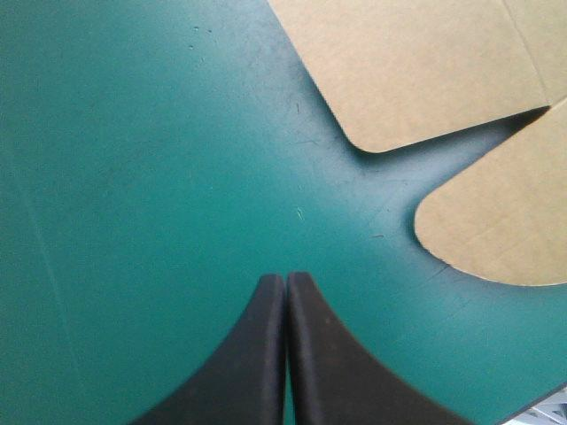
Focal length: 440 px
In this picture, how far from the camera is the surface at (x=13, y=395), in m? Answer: 0.312
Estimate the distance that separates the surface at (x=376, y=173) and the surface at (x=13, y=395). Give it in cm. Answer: 29.5
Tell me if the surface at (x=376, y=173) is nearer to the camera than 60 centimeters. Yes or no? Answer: yes
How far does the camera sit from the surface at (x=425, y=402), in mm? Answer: 63
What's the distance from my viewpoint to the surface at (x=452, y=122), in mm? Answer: 261
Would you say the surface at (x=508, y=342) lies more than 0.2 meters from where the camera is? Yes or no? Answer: yes
